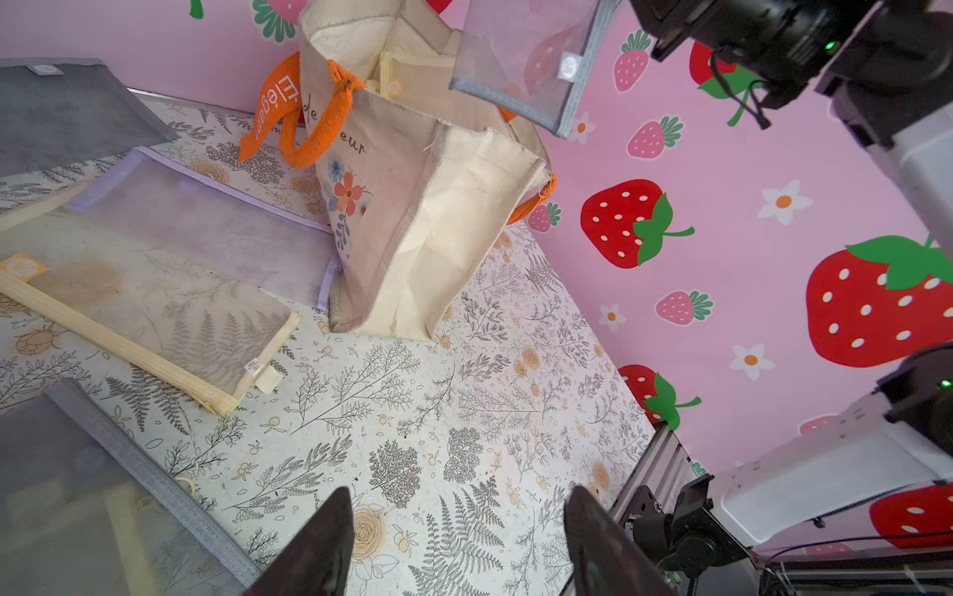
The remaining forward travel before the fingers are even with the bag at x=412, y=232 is 25 centimetres.
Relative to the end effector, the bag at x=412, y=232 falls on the left.
